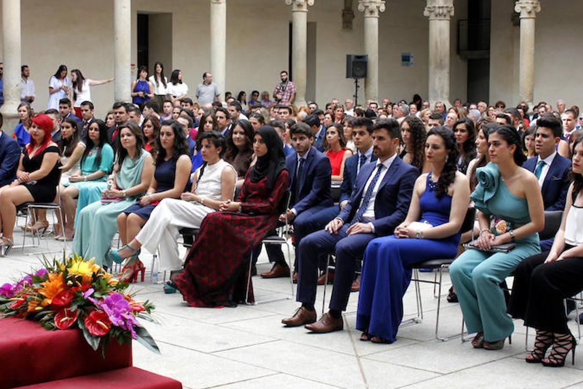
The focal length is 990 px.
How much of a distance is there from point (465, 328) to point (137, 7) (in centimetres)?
1691

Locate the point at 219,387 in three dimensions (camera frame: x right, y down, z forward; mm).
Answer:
(-391, 1043, 5395)

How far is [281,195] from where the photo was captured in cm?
785

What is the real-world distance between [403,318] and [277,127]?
368cm

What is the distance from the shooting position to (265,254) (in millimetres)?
10296

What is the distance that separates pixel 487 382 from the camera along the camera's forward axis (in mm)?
5556

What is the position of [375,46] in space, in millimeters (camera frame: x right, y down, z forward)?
(1919, -3391, 22803)

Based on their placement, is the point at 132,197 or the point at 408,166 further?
the point at 132,197

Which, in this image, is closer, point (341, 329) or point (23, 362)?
point (23, 362)

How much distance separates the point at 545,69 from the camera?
2695 cm

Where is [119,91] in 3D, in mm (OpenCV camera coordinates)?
(-3209, -1934, 18467)

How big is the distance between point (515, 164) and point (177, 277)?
2.79 m

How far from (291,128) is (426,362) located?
284cm

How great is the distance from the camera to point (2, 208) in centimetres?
989

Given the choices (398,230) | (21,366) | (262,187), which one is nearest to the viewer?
(21,366)

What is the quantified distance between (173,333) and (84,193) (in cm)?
369

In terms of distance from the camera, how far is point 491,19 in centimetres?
2795

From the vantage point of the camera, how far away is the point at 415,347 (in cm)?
639

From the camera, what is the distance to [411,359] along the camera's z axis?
19.9ft

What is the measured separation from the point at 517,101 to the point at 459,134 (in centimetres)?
1942

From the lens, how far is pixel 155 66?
843 inches

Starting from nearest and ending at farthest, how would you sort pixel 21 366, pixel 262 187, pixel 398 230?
1. pixel 21 366
2. pixel 398 230
3. pixel 262 187

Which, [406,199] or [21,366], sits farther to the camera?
[406,199]
